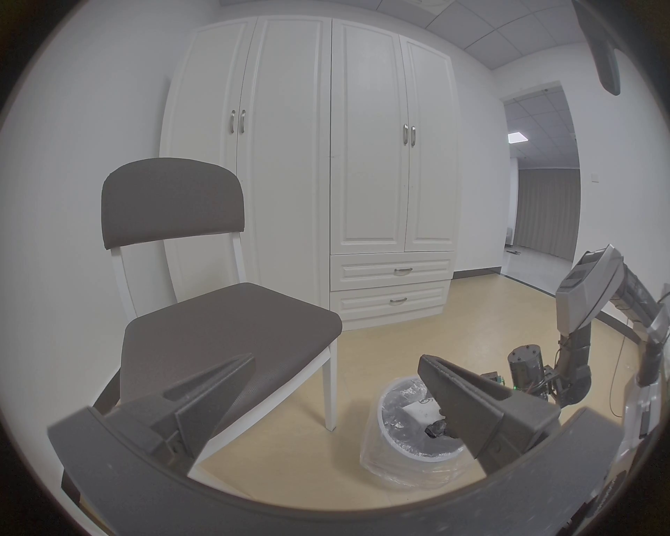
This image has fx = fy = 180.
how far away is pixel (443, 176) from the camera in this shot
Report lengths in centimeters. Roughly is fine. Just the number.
84

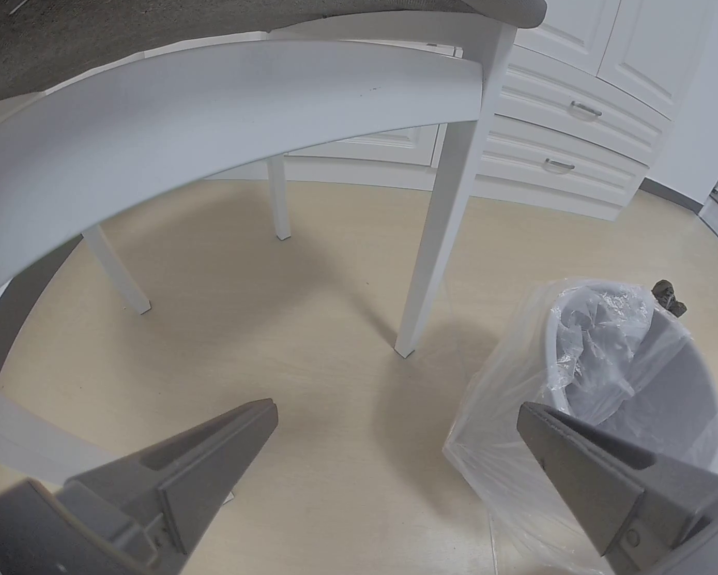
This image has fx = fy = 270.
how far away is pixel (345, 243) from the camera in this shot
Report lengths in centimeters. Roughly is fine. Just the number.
59

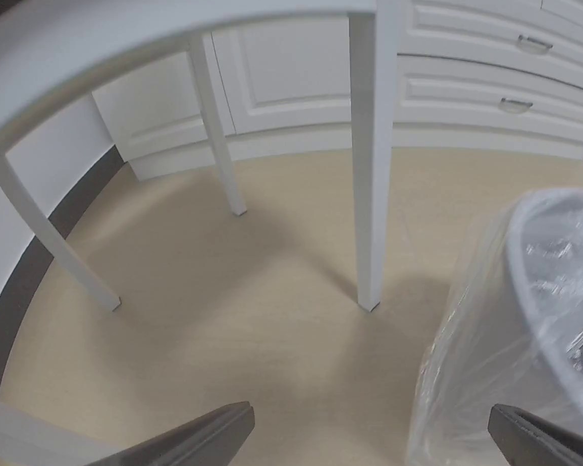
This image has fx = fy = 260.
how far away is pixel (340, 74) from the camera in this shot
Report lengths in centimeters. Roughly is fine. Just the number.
61

